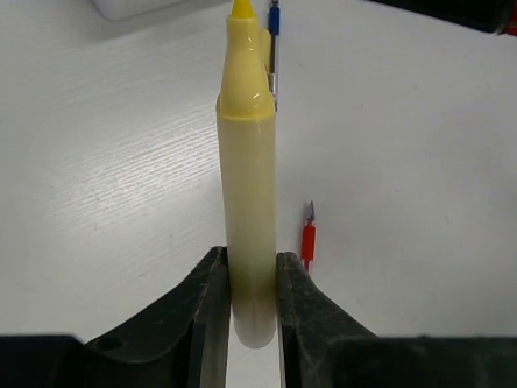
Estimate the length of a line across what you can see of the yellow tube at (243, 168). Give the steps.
Real size ≈ 1.3 cm
Opposite edges: (221, 170), (275, 167)
Apparent size = √((275 − 221)² + (170 − 167)²) = 54 px
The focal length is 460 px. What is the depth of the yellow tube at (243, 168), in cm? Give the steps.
Distance from the camera = focal length × real size / apparent size = 460 × 1.3 / 54 = 11.1 cm
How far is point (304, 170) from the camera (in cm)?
41.5
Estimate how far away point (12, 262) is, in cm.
30.5
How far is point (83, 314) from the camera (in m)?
0.313
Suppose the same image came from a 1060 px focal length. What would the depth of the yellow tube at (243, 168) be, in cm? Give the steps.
Distance from the camera = focal length × real size / apparent size = 1060 × 1.3 / 54 = 25.5 cm
